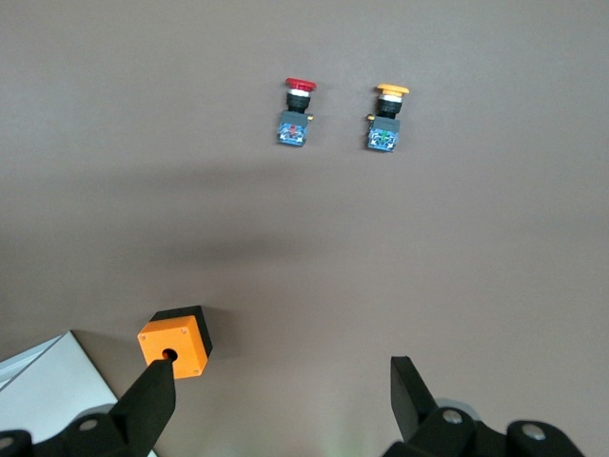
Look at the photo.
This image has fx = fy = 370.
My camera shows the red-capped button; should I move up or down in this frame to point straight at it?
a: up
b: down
a
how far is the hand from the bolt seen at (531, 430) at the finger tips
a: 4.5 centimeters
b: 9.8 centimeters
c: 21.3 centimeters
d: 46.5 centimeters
b
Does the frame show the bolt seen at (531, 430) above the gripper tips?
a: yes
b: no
b
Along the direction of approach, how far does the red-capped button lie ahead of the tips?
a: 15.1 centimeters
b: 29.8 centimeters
b
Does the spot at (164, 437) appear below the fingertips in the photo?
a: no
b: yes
b
